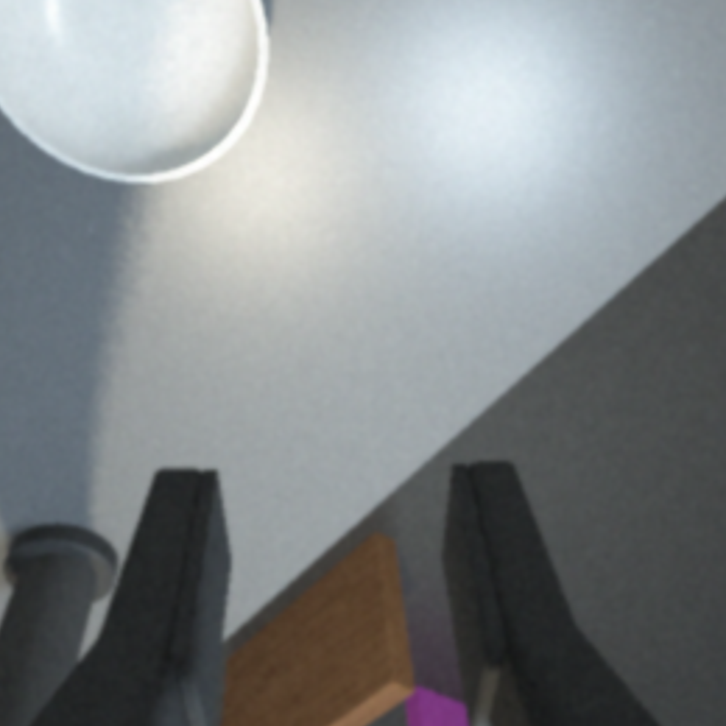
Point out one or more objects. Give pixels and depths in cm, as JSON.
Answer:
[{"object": "bowl", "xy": [113, 23], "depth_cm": 36.3}]

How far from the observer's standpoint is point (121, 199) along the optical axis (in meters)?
0.424

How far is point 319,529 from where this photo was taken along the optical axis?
0.612 m

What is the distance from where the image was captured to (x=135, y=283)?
45.8cm

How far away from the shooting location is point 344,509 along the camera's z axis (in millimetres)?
599

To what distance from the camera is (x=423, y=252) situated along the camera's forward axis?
46.0 cm

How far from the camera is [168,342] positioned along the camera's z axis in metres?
0.487
